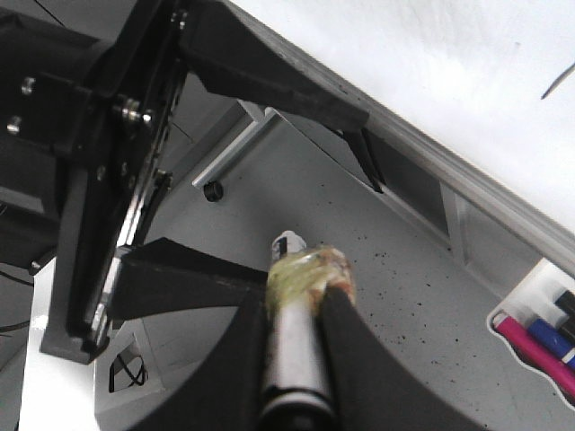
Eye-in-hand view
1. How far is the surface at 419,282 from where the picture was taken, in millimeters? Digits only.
1075
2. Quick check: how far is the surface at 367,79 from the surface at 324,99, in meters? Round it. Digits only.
0.14
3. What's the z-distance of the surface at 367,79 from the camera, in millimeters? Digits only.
292
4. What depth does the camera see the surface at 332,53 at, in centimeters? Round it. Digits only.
31
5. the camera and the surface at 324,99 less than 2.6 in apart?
Nope.
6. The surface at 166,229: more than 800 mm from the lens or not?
Yep.
